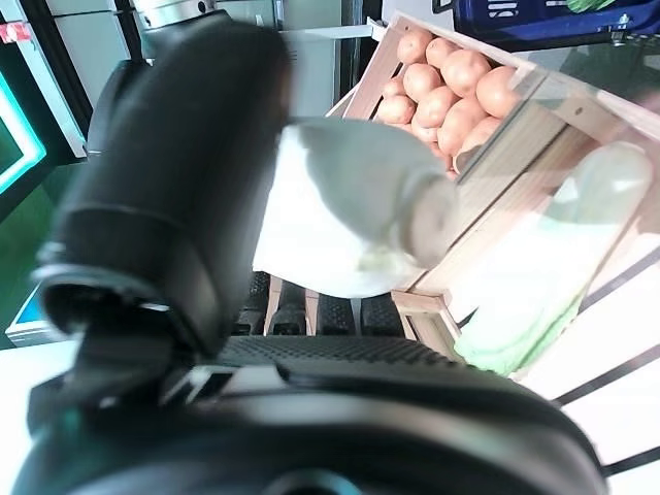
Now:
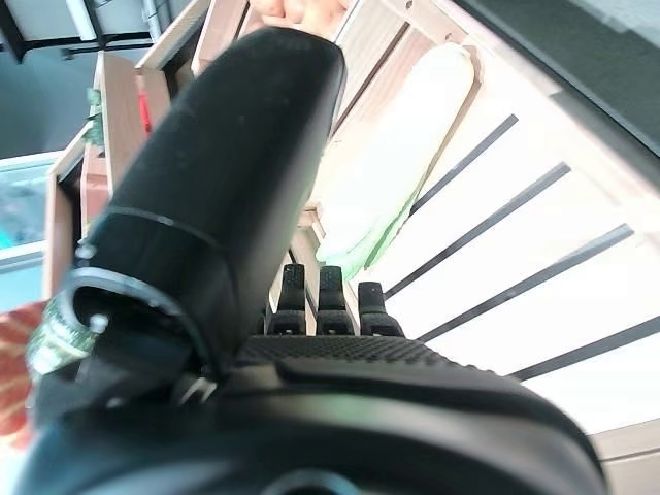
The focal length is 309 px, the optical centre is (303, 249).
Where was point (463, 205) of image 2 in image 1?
[652, 307]
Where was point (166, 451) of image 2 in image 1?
on the gripper
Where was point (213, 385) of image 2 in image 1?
on the gripper
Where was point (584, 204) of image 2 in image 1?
out of view
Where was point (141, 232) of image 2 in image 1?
on the gripper
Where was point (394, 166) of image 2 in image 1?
[560, 259]
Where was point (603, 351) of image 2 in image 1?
out of view
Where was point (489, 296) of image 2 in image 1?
out of view
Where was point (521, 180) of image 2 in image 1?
out of view
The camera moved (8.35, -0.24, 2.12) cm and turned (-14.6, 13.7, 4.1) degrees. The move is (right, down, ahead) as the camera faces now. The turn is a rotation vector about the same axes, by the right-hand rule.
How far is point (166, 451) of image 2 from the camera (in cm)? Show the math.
In image 1: it moves with the camera, so can't triangulate
Estimated depth ≈ 4.6 cm
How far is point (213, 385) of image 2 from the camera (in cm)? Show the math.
In image 1: it moves with the camera, so can't triangulate
Estimated depth ≈ 5.7 cm
